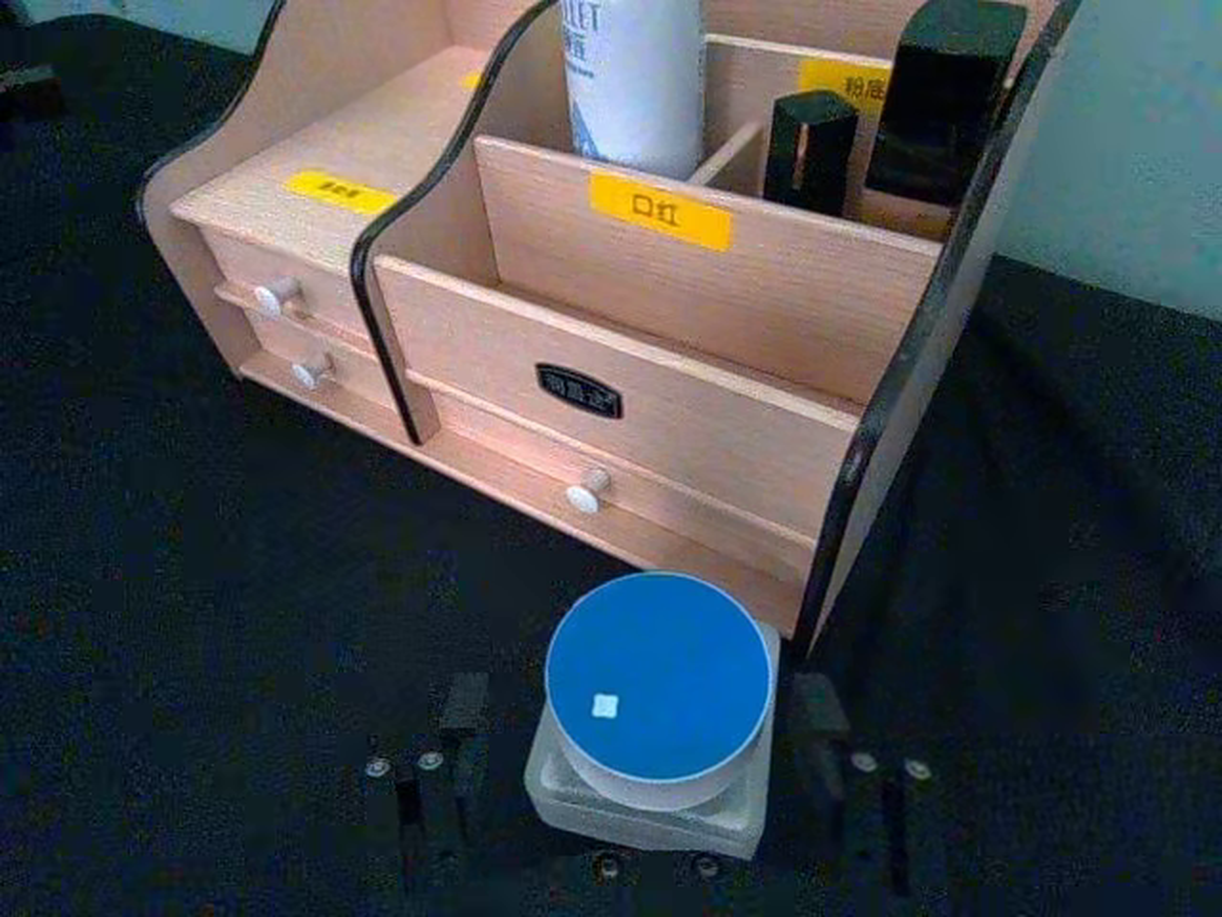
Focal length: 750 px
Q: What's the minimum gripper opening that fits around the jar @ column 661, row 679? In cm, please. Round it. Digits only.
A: 5
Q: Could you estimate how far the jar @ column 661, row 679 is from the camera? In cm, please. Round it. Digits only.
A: 18
